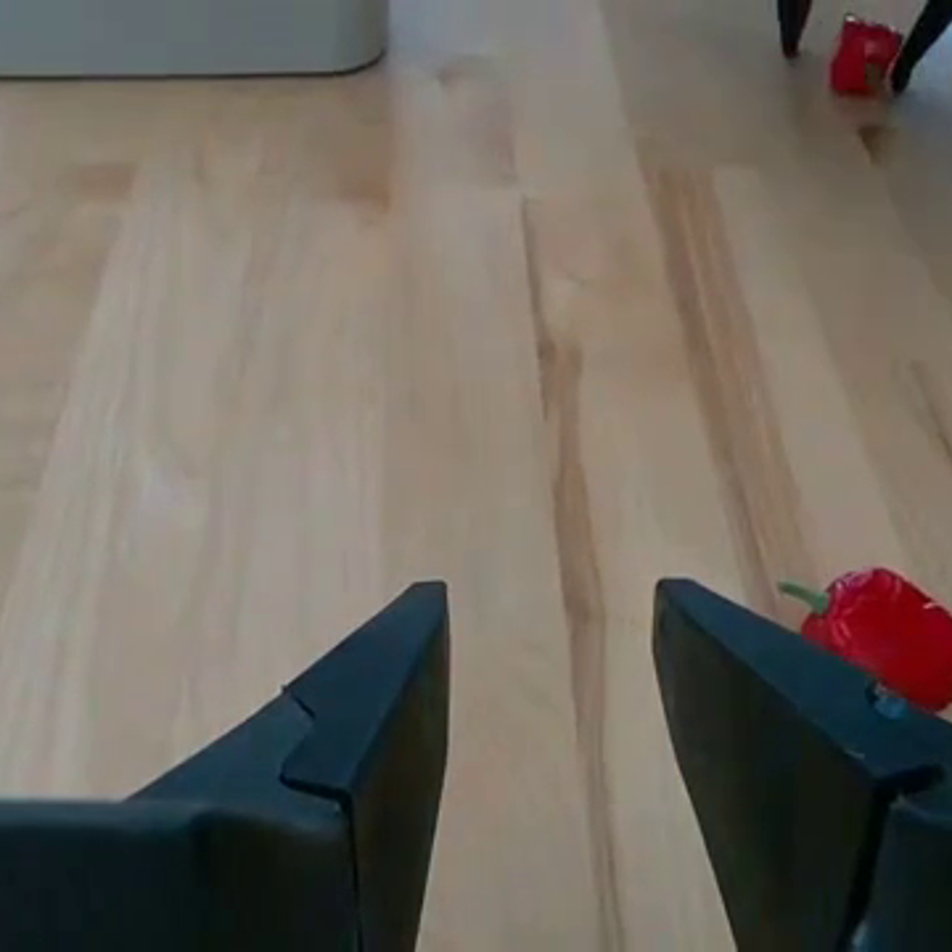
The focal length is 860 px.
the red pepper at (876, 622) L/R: right
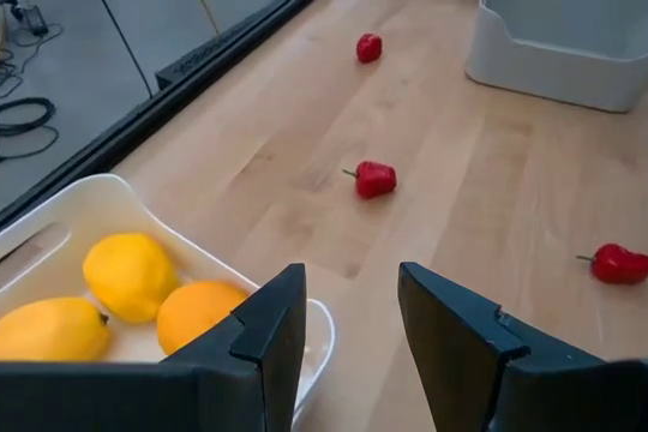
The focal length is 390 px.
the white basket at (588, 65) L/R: right
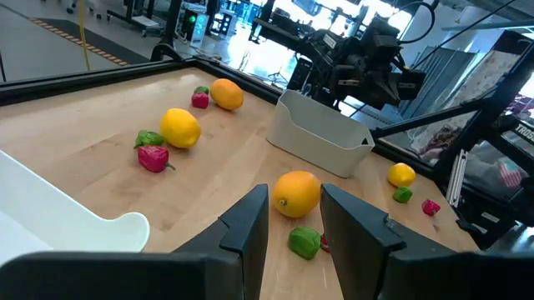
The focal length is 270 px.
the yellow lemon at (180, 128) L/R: left
